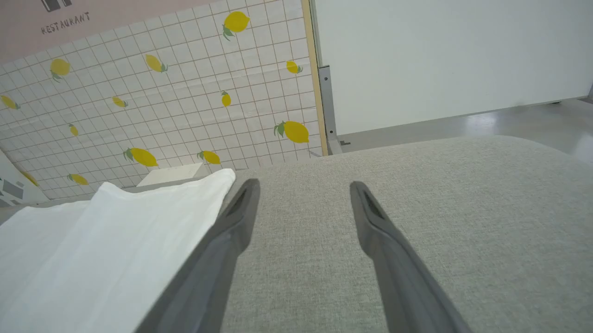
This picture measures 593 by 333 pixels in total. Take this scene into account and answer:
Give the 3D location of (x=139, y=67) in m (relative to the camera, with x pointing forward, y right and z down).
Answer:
(0.697, -0.492, -0.307)

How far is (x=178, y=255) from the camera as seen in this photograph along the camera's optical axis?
192mm

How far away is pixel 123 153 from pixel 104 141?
0.074 m

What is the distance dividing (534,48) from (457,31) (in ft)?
1.091

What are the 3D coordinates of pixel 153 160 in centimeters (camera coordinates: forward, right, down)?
(87.8, -55.6, -1.9)

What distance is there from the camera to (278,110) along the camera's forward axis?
2.512 feet

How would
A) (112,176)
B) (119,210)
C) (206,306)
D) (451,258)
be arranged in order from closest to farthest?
(206,306)
(451,258)
(119,210)
(112,176)

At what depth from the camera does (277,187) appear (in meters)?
0.268

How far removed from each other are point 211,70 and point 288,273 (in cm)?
70.6

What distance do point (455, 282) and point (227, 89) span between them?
0.746 metres

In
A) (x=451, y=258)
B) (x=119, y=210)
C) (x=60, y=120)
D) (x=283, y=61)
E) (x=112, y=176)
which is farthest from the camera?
(x=112, y=176)

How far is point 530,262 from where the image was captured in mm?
141

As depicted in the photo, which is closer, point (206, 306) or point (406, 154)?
point (206, 306)

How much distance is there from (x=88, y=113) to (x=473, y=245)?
1082 millimetres

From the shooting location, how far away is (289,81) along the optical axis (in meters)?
0.714

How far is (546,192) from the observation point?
0.195 metres

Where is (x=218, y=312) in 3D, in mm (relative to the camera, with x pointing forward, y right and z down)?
(66, -23, 43)

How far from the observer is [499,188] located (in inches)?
8.07

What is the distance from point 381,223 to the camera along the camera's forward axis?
0.083 metres

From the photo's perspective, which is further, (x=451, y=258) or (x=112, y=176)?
(x=112, y=176)

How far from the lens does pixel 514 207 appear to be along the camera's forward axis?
183 mm

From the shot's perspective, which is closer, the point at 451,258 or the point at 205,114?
the point at 451,258

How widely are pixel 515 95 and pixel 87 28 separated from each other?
156.6cm
